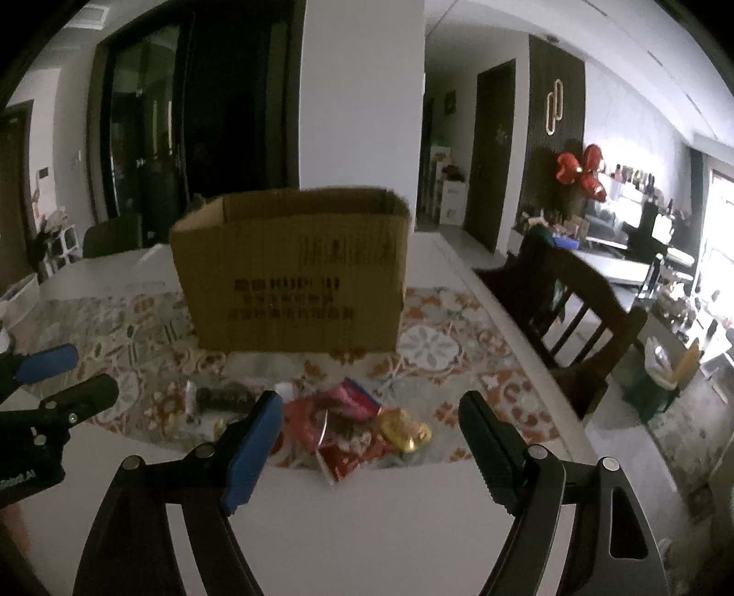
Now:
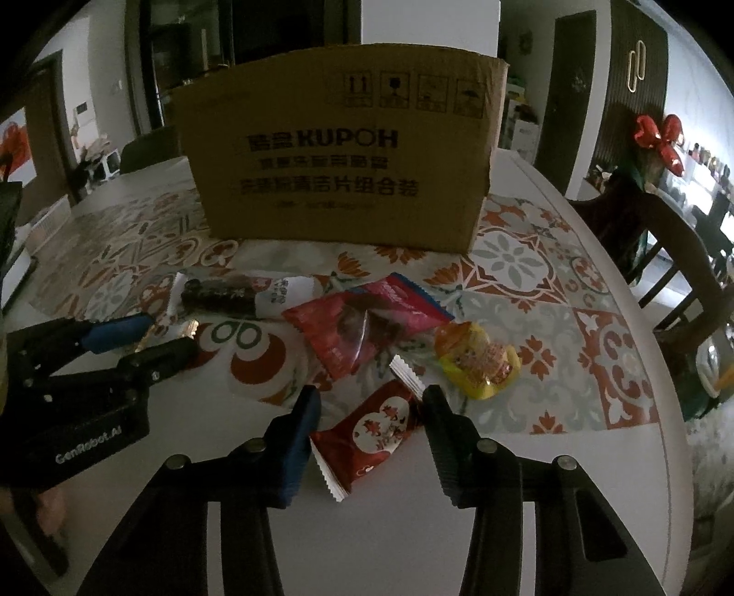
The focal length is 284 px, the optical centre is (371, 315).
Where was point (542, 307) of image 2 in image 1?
[453, 378]
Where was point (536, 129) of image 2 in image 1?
[464, 188]
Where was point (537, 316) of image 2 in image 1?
[449, 385]
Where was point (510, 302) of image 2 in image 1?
[427, 380]
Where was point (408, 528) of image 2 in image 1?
[380, 525]
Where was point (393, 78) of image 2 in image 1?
[335, 240]
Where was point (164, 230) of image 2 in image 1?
[153, 336]
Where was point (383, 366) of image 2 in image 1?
[344, 438]
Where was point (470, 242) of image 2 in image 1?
[396, 342]
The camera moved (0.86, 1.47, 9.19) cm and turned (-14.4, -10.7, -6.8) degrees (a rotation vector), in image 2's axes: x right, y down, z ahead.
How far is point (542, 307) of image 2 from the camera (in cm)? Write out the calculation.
In image 1: (453, 378)
Lens distortion: too large to triangulate
Estimated depth ≈ 17.5 cm
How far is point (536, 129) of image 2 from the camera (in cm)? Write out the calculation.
In image 1: (464, 188)
Lens distortion: too large to triangulate
Estimated depth ≈ 228.8 cm
